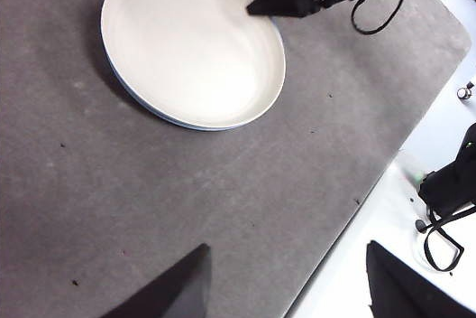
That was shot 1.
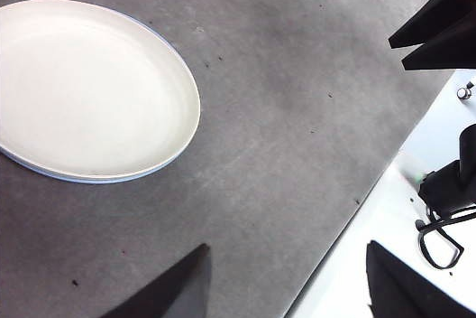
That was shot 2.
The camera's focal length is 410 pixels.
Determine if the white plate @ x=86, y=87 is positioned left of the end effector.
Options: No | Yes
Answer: Yes
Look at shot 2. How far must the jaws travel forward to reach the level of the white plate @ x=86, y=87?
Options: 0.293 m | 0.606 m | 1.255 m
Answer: 0.293 m
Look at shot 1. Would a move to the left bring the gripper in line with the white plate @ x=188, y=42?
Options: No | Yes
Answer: Yes
